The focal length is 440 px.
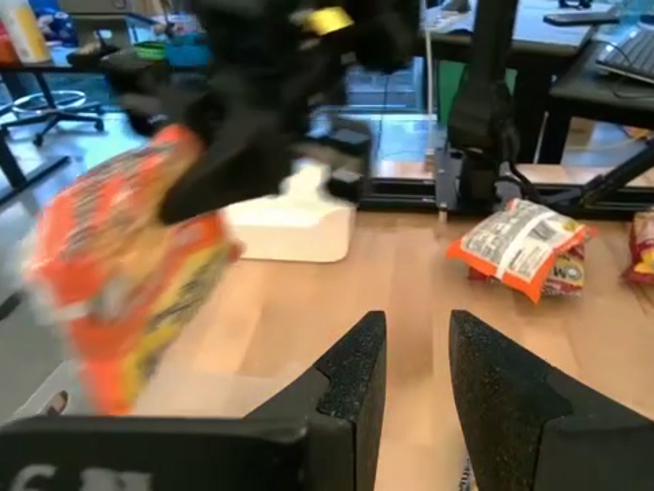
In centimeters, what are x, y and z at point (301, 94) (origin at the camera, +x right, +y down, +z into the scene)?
(-1.5, -9.7, 28.8)

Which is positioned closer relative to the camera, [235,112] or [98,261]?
[98,261]

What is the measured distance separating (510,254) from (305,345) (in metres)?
0.240

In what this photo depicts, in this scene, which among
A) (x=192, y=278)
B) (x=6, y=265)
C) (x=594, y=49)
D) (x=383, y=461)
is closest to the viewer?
(x=192, y=278)

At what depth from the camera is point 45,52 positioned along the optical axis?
193.7 centimetres

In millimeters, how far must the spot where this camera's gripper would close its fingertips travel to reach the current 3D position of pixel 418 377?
331

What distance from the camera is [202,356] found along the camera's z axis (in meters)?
0.458

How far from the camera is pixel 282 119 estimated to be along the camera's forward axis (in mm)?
272

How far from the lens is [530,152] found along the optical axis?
1018 mm

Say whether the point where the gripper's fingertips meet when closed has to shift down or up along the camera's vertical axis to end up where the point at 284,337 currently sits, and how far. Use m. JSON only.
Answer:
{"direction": "down", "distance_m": 0.077}

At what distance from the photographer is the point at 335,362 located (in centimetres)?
7.6

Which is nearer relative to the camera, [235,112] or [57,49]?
[235,112]

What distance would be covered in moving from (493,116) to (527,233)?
15.9cm

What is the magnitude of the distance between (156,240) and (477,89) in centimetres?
44.7

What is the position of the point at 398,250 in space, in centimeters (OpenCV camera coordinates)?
(9.6, 0.6, 58.0)

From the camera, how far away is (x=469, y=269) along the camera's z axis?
20.75 inches

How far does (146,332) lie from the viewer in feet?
0.763

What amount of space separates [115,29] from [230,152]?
2090mm

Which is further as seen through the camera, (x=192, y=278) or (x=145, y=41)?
(x=145, y=41)

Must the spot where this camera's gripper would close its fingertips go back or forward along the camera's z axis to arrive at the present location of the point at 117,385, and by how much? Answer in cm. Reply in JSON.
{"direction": "forward", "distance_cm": 10.9}

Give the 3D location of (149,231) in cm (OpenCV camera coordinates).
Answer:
(-8.6, -0.7, 22.6)

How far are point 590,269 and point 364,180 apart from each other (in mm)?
399

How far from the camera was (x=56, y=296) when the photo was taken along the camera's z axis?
0.188 m

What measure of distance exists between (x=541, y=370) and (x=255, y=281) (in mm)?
496

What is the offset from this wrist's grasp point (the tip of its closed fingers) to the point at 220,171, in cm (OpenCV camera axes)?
(-8.0, -6.1, 14.5)

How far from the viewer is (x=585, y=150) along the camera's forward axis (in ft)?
8.114

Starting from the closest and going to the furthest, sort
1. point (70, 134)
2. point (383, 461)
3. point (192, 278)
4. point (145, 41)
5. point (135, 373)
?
point (135, 373)
point (192, 278)
point (383, 461)
point (145, 41)
point (70, 134)
